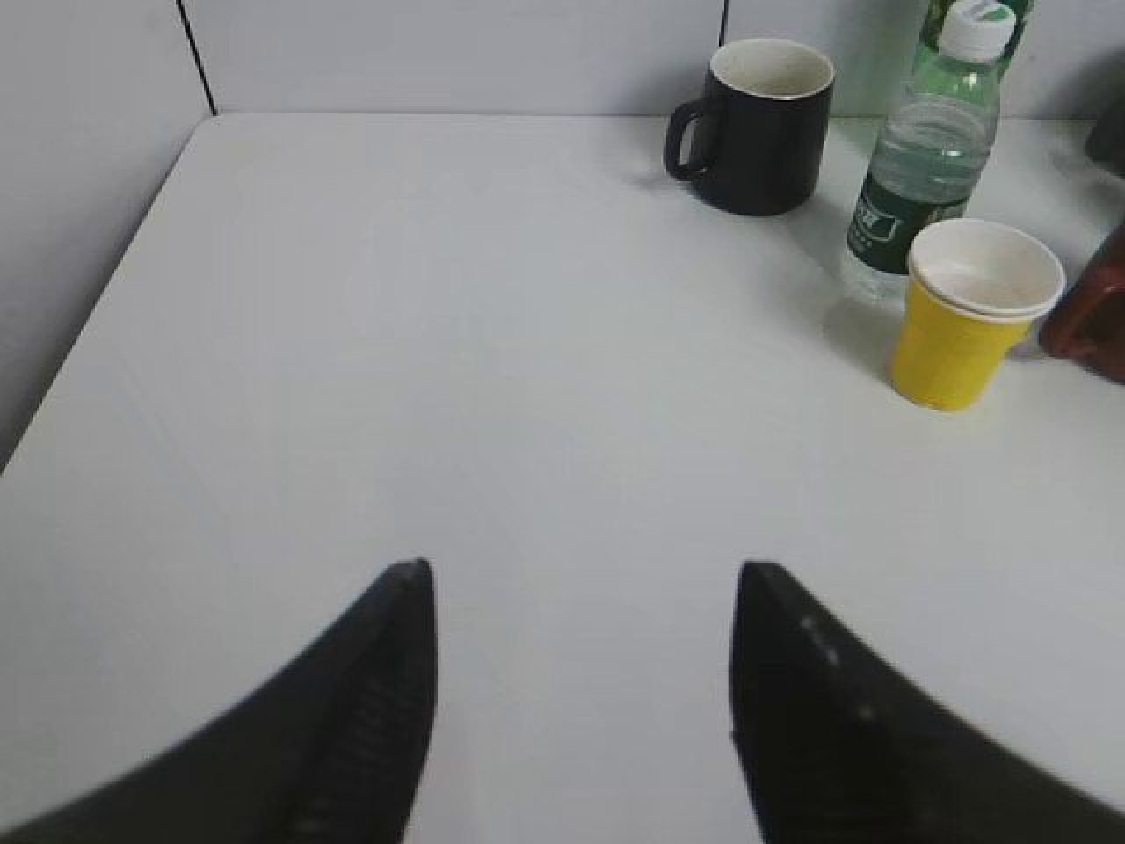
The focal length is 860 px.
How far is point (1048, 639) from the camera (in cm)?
37.3
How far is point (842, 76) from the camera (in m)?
0.662
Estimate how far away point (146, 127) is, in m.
0.616
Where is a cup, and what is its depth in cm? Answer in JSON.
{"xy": [971, 312], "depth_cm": 41.5}
